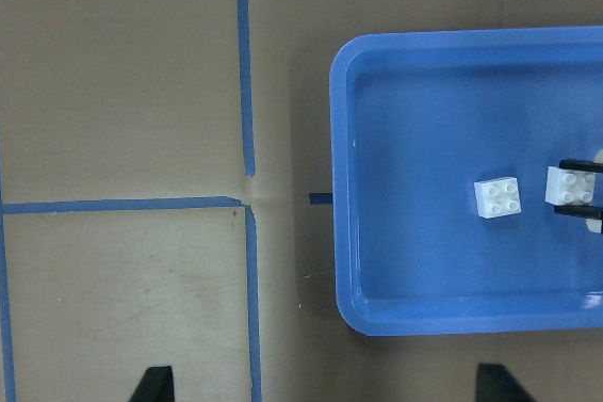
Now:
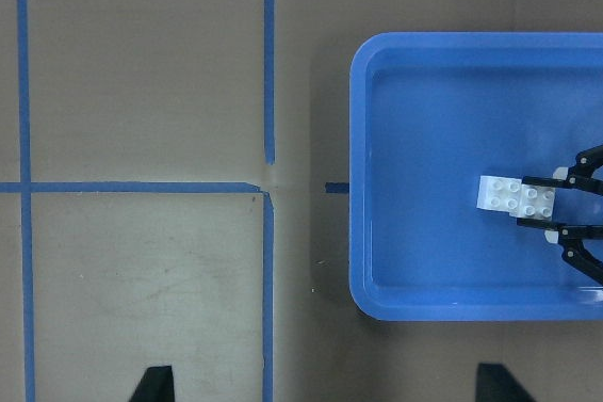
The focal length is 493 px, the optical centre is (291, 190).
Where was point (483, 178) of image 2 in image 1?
[477, 186]
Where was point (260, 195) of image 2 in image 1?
[241, 209]
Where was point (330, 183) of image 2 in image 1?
[314, 194]
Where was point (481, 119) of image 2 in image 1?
[470, 122]
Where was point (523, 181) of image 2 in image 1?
moved
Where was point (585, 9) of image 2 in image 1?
[578, 0]
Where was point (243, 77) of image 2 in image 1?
[218, 86]
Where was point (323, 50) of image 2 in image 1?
[301, 54]
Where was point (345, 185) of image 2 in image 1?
[329, 195]
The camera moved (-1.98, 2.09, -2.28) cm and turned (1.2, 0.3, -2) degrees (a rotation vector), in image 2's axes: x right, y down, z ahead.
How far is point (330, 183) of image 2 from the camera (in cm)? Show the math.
Match in image 1: (314, 194)
Lens distortion: small
Corrected for the turn = (314, 194) rotated by (-1.2, -0.3, 2) degrees = (311, 205)
Disparity in y = 205 - 183 = 22 px
Pixels from centre = 205 - 190 = 15 px
Depth = (focal length * move down - pixels from centre * move ahead) / disparity = (493 * 2.09 - 15 * (-2.28)) / 22 = (1030.37 - (-34.2)) / 22 = 1064.57 / 22 = 48.4 cm
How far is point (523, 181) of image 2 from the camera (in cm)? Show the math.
Match in image 1: it moved, so can't triangulate
Depth ~ 45.9 cm
